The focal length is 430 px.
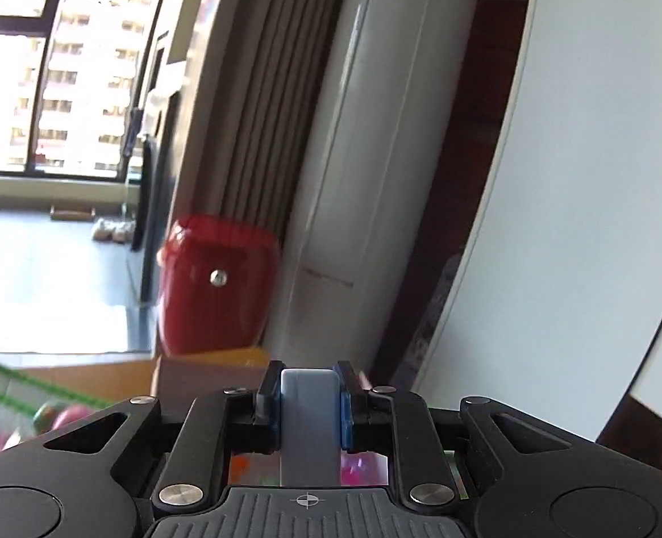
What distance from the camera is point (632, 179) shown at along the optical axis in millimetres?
577

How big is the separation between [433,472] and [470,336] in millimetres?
861

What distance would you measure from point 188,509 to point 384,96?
0.976 m

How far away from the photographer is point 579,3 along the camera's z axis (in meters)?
0.611

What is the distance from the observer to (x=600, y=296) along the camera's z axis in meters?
0.629

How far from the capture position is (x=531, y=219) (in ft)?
2.468

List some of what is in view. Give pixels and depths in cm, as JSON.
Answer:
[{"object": "grey slab", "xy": [308, 428], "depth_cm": 10.8}, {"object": "white cabinet", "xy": [361, 150], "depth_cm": 96.5}]

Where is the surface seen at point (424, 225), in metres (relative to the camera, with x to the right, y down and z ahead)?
(0.273, -0.126, 1.225)

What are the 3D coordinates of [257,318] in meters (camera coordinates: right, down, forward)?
(-0.162, 0.111, 0.931)

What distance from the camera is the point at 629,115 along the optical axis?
56.9 centimetres

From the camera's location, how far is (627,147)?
579 millimetres

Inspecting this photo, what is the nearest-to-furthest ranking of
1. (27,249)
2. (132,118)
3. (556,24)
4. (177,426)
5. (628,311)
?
(177,426) → (628,311) → (556,24) → (27,249) → (132,118)

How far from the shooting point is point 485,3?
43.87 inches

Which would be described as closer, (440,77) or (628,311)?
(628,311)

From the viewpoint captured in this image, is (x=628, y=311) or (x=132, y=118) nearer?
(x=628, y=311)

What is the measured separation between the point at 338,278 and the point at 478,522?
1.015m

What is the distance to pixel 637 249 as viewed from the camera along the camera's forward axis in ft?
1.875

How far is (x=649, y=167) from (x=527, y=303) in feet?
1.147
